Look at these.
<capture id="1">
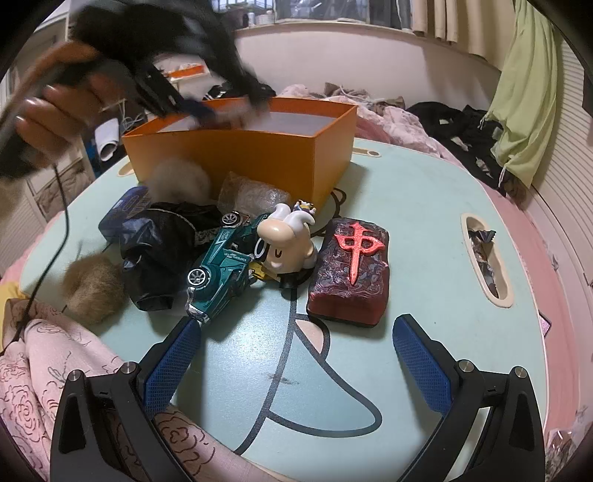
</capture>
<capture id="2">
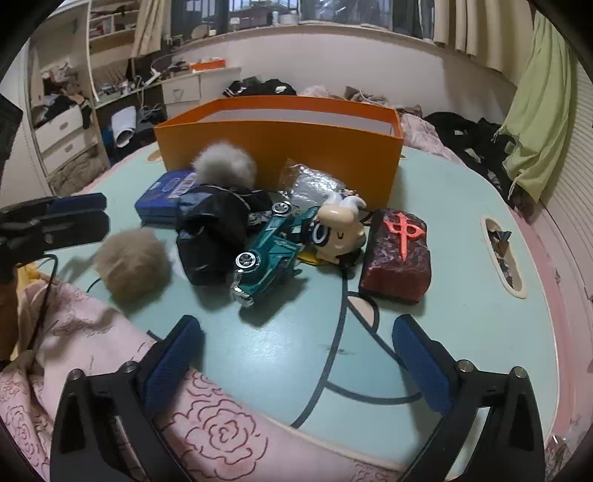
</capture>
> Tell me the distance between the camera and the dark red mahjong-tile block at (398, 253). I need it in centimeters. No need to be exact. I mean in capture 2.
12cm
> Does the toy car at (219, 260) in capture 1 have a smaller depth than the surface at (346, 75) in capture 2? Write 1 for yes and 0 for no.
1
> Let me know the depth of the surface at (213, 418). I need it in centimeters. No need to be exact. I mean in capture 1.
8cm
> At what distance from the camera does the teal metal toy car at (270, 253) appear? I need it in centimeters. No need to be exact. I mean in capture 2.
13cm
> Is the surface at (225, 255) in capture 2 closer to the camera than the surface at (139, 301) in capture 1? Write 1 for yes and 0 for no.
0
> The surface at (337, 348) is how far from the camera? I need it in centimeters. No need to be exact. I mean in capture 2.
12cm
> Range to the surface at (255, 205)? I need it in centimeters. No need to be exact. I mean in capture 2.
16cm
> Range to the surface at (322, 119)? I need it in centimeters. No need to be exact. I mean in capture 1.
23cm
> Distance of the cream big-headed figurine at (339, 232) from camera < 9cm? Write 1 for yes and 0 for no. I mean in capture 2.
0
